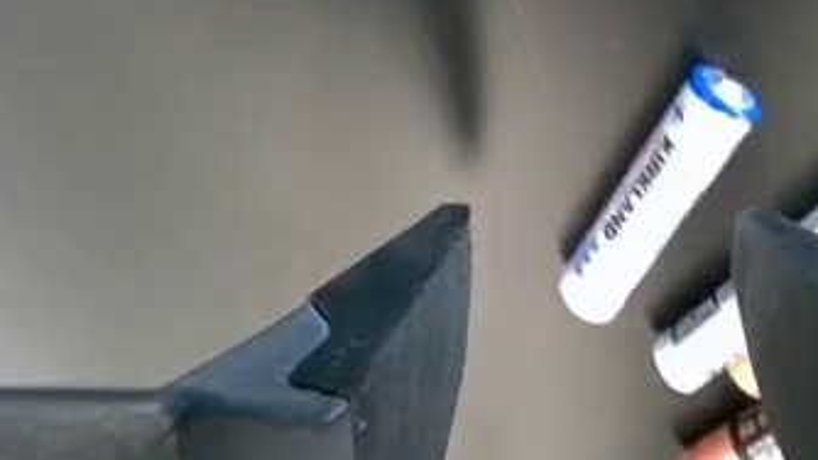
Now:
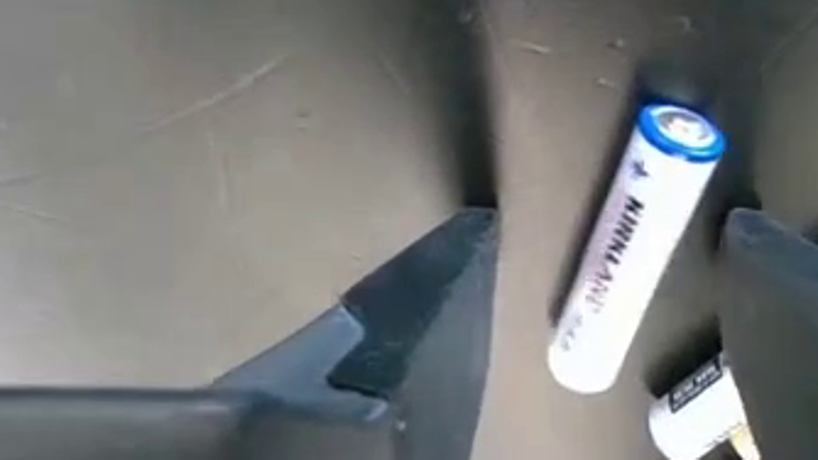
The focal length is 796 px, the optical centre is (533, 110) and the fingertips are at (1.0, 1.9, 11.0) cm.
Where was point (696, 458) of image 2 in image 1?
[696, 388]
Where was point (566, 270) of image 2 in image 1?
[594, 198]
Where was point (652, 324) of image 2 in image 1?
[660, 261]
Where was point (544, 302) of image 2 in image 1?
[562, 229]
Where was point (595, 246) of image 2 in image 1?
[626, 178]
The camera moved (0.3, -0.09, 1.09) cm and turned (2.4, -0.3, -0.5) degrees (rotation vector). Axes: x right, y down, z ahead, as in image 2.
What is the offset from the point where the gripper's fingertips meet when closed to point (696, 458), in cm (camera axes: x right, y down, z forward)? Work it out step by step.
Same point in image 1: (696, 388)
Lens distortion: small
Corrected for the turn = (696, 388) rotated by (-2.4, 0.3, 0.5) degrees = (700, 428)
Disparity in y = 428 - 458 = -30 px
Pixels from centre = 428 - 110 = 318 px
Depth = (focal length * move down - pixels from centre * move ahead) / disparity = (796 * (-0.09) - 318 * 1.09) / (-30) = (-71.64 - 346.62) / (-30) = -418.26 / (-30) = 13.9 cm
Right of the camera = (x - centre x) * depth / focal length = (696 - 533) * 13.9 / 796 = 2.8 cm
Down from the camera = (y - centre y) * depth / focal length = (458 - 110) * 13.9 / 796 = 6.1 cm
Offset = (right, down, depth) - fingertips = (2.8, 6.1, 13.9) - (1.0, 1.9, 11.0) = (1.8, 4.2, 2.9) cm
Between the fingers? no
